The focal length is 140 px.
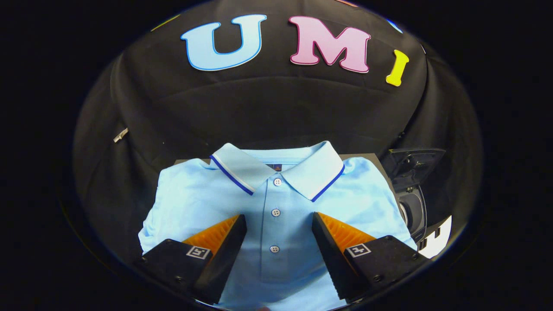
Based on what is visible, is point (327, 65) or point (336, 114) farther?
point (336, 114)

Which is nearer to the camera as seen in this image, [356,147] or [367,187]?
[367,187]

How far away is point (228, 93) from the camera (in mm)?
489

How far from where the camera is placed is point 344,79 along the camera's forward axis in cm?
47.5

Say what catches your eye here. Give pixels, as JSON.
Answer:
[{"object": "folded light-blue polo shirt", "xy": [276, 207]}]

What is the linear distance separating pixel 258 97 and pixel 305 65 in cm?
24.8

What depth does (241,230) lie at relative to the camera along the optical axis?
0.408ft

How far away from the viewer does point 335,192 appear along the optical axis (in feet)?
0.570

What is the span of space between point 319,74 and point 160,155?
1.025 meters

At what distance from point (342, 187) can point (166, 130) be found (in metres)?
0.810

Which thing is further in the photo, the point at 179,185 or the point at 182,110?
the point at 182,110

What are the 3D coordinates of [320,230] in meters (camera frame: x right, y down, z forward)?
(0.038, 0.073, 0.113)

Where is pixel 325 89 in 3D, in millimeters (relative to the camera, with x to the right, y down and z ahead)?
(204, -359, 519)

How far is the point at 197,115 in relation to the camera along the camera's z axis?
536mm

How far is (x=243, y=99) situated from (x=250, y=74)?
131 millimetres

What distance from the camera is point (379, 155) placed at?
3.161 feet

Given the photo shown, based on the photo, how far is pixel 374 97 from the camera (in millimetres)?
545

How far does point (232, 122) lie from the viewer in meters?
0.607
